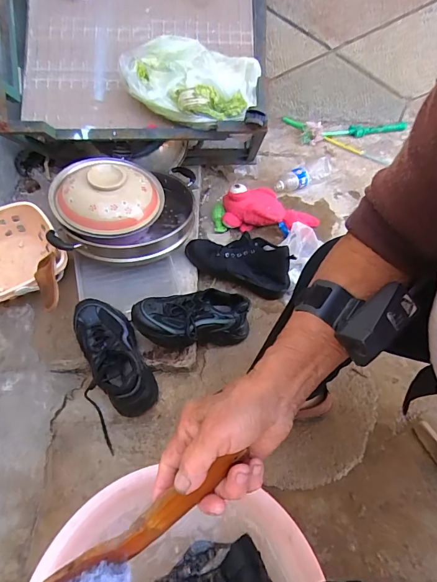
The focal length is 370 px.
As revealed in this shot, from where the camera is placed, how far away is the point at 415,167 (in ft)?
0.854

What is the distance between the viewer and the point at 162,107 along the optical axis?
0.858 m

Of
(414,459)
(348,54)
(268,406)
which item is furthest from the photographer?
(348,54)

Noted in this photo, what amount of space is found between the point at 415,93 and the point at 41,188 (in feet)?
4.517

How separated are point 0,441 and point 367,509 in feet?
2.105

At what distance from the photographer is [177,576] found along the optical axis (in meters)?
0.510

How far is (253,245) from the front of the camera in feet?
3.038

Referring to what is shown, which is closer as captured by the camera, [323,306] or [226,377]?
[323,306]

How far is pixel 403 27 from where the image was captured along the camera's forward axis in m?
1.258

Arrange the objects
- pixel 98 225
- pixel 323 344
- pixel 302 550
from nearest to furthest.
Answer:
1. pixel 323 344
2. pixel 302 550
3. pixel 98 225

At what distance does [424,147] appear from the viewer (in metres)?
0.253

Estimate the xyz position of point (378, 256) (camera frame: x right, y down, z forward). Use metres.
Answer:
(0.141, -0.030, 0.328)

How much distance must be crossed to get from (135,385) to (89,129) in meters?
0.613

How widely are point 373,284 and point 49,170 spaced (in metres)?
1.136

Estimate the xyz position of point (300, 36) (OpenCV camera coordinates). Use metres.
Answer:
(0.278, -0.861, 1.262)

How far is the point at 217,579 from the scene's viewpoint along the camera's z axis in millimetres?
494

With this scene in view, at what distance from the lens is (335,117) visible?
148.2cm

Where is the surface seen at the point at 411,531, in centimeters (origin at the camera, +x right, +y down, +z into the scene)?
(30.5, 38.1, 59.1)

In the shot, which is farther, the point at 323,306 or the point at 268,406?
the point at 323,306

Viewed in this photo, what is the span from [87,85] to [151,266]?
47.5 cm

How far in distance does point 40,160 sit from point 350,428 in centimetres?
109.1

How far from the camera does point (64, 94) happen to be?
0.937 metres

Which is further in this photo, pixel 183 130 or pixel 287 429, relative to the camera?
pixel 183 130
